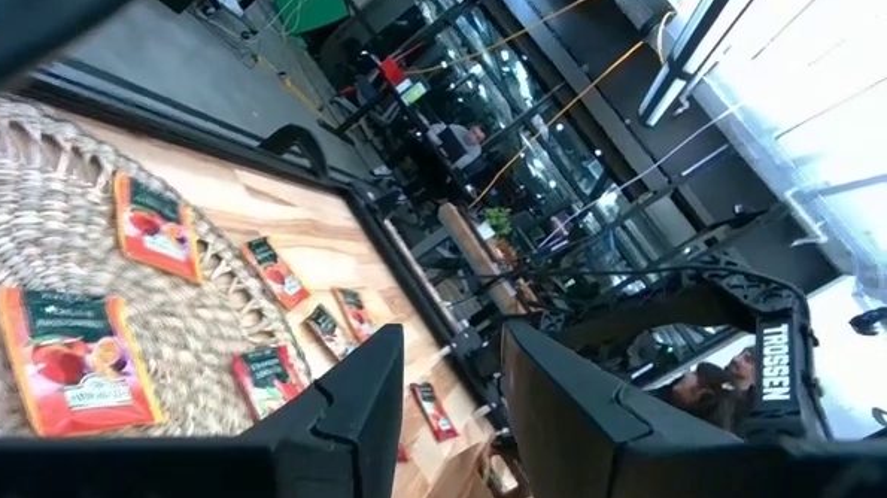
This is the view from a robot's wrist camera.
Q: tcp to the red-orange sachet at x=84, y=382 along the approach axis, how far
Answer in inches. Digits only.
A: 3.7
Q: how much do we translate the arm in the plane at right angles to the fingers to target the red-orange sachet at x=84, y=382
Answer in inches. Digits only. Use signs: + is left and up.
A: (6.5, -2.9)
